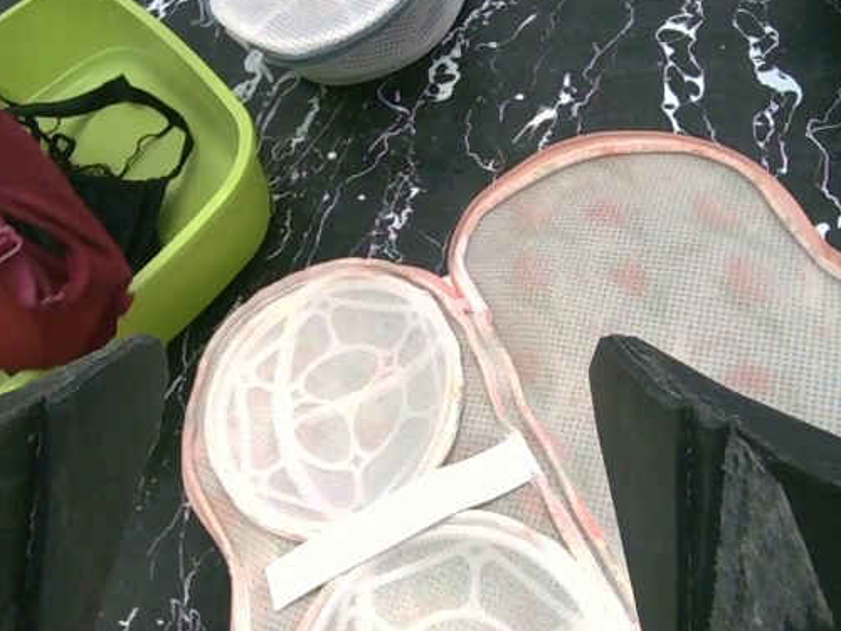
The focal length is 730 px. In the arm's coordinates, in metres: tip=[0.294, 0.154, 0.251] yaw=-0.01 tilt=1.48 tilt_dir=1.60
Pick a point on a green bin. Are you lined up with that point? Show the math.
Green bin: pixel (224, 216)
Going straight down, the gripper lands at: (549, 563)
Gap right in the image ≈ -0.158 m
Gap up in the image ≈ 0.192 m
Image right, in the arm's axes = (cos(yaw), sin(yaw)) = (cos(-0.01), sin(-0.01)) = (1.000, -0.010)
Image up, in the arm's axes = (-sin(yaw), cos(yaw)) = (0.010, 1.000)
Move = gap right * image right + gap up * image up = -0.158 * (1.000, -0.010) + 0.192 * (0.010, 1.000) = (-0.156, 0.194) m
Goal = tip + move = (0.294, 0.154) + (-0.156, 0.194) = (0.138, 0.348) m
Distance to move = sqrt((-0.156)^2 + 0.194^2) = 0.249 m
Lined up (within 0.02 m)? 0.249 >= 0.02, so no
